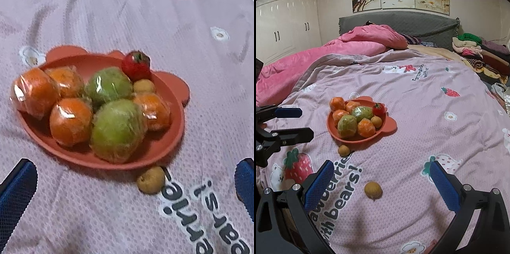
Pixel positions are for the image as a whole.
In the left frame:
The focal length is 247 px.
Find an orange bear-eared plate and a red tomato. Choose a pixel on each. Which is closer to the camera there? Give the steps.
Orange bear-eared plate: pixel (166, 148), depth ≈ 19.6 cm
Red tomato: pixel (136, 64), depth ≈ 23.5 cm
Compare the depths: 19.6 < 23.5
Closer: orange bear-eared plate
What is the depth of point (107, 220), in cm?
16.6
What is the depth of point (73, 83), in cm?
21.9
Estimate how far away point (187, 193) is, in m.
0.192
